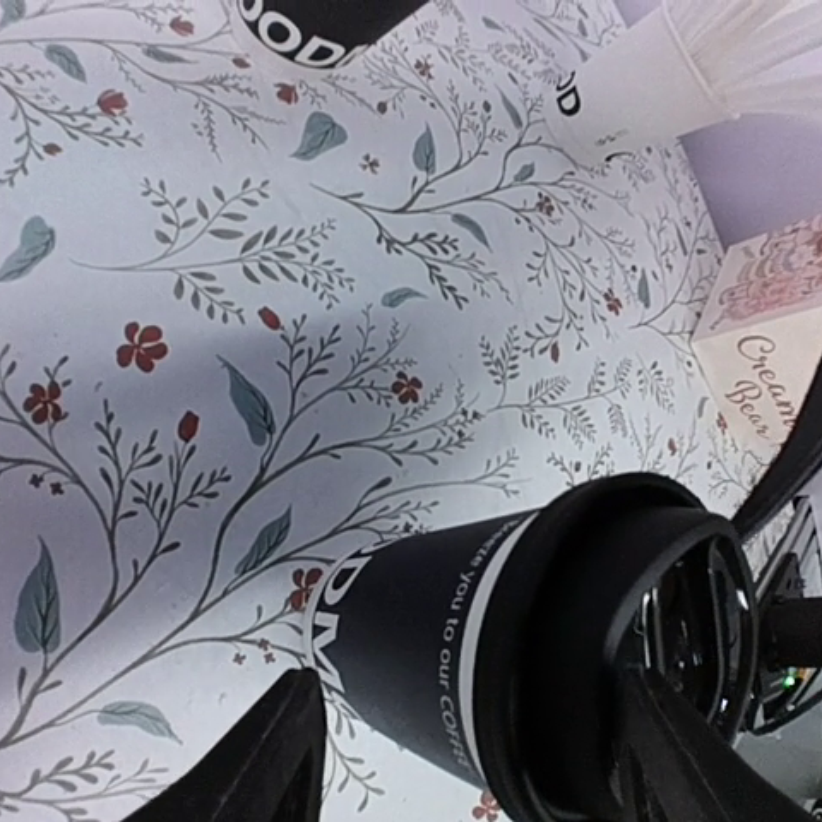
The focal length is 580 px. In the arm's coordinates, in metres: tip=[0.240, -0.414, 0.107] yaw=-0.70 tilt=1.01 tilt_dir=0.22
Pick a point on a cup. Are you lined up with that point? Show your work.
Cup: pixel (639, 93)
Spot straight below the gripper: (471, 698)
Offset right in the image ≈ 0.164 m
Offset up in the image ≈ 0.285 m
Image right, in the arm's axes = (cos(yaw), sin(yaw)) = (cos(-0.70), sin(-0.70)) = (0.765, -0.644)
Image up, in the arm's axes = (-sin(yaw), cos(yaw)) = (0.644, 0.765)
Move = offset right × image right + offset up × image up = 0.164 × (0.765, -0.644) + 0.285 × (0.644, 0.765) = (0.309, 0.112) m
Goal = tip + move = (0.240, -0.414) + (0.309, 0.112) = (0.549, -0.302) m
Distance to move = √(0.309² + 0.112²) = 0.329 m
Lined up (within 0.02 m)? 0.329 ≥ 0.02, so no
